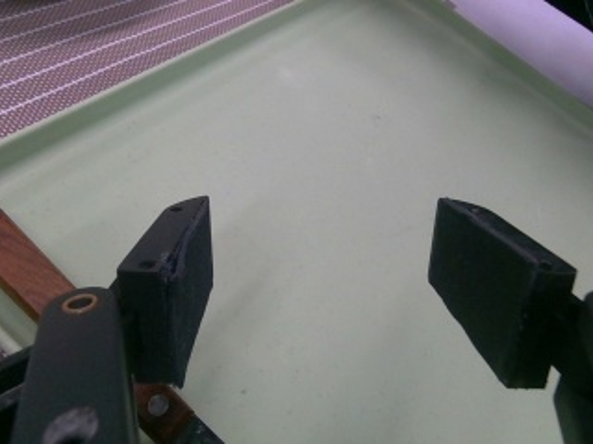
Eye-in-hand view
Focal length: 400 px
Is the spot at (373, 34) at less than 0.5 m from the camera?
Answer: Yes.
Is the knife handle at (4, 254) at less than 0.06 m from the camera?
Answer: No.
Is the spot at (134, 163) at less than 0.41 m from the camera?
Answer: Yes.
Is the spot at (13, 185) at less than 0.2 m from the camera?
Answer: Yes.
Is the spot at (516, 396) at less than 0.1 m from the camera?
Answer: No.
